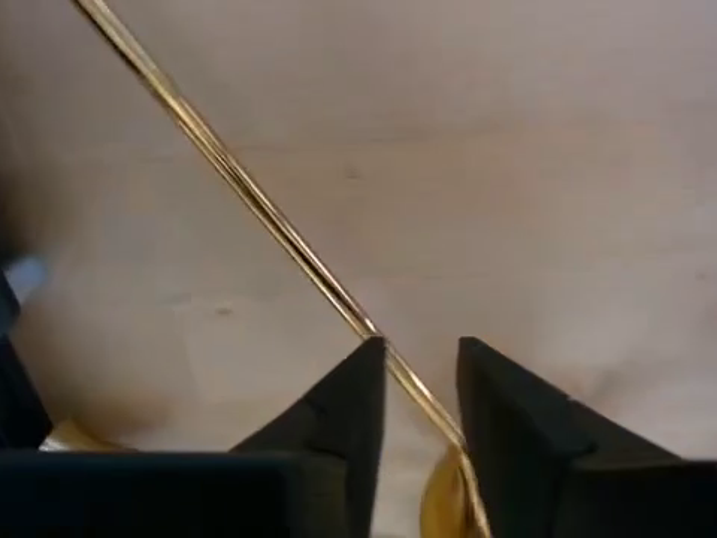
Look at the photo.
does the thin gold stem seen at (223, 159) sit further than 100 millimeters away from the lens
Yes.
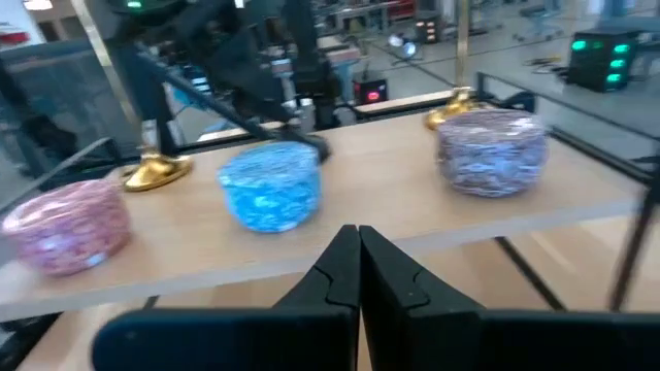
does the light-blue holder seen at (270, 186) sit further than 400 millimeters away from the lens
No.
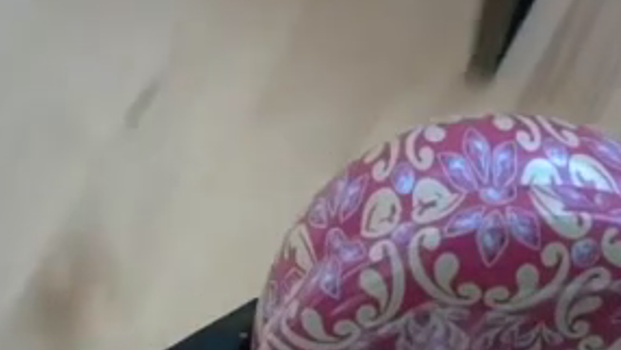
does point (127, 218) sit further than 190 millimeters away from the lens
Yes.
